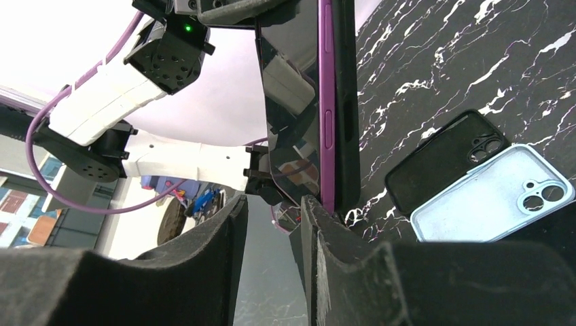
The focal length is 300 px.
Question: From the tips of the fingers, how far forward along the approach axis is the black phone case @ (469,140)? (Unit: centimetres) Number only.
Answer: 16.9

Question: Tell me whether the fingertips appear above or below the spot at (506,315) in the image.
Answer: Above.

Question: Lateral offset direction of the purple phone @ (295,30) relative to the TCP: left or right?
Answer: right

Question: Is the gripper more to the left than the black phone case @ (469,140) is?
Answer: Yes.

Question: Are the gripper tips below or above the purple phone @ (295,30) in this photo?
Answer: Below.

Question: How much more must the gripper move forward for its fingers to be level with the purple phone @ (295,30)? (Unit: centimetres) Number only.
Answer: 5.2

